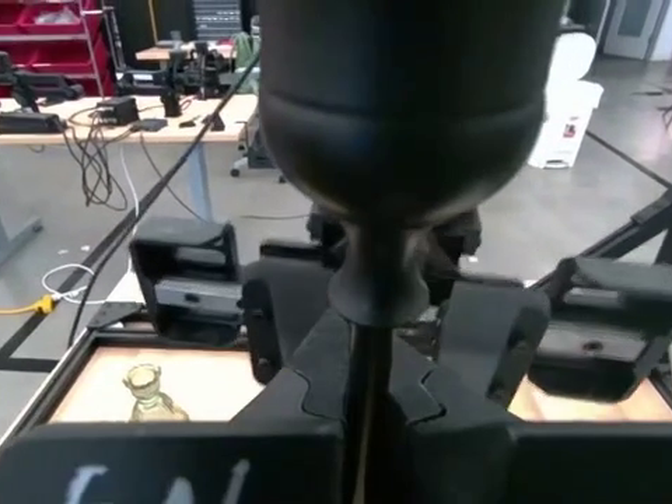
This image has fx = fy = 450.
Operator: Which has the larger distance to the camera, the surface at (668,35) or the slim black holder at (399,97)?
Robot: The surface at (668,35)
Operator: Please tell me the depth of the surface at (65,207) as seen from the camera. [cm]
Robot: About 301.4 cm
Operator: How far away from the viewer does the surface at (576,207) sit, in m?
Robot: About 3.057 m
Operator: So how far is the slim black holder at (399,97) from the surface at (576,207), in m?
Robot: About 3.395 m
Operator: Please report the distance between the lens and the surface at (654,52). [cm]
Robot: About 543.0 cm
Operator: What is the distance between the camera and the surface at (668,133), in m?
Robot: About 4.051 m
